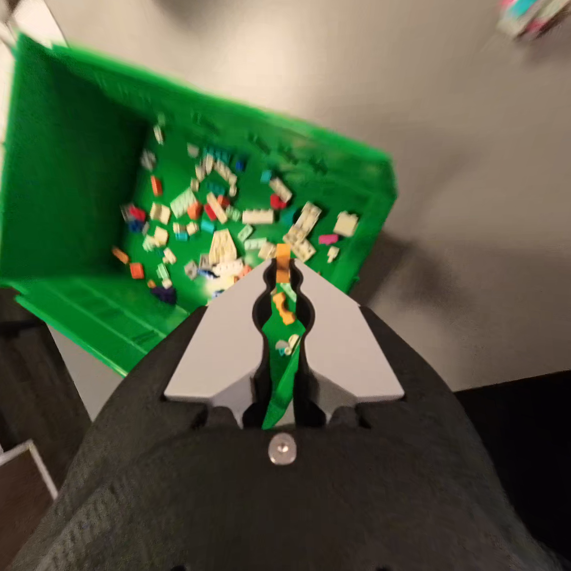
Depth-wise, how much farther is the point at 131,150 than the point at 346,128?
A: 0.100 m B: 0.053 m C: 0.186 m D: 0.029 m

B

